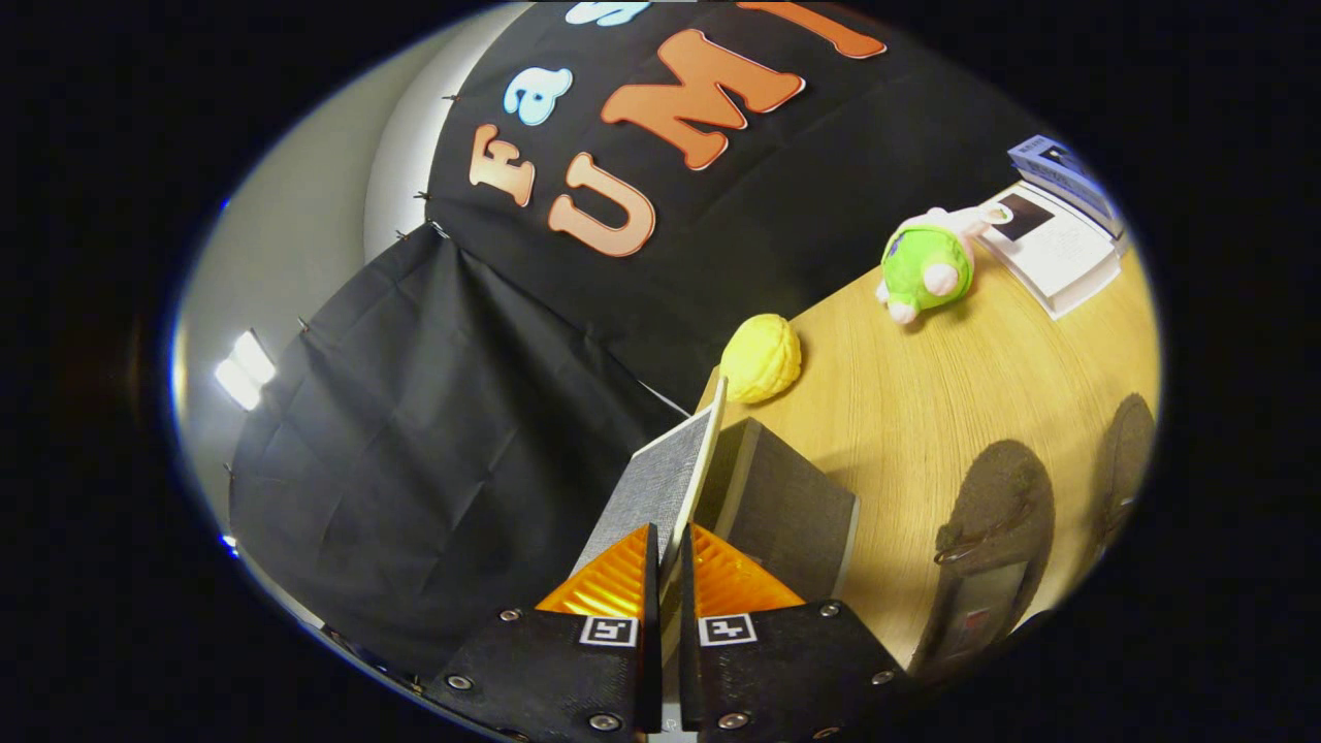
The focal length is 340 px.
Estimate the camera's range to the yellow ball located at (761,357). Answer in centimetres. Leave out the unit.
51.6
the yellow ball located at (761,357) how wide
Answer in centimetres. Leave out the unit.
14.3
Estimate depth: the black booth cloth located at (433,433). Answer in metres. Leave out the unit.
0.838
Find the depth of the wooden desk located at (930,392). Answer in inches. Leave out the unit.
11.2
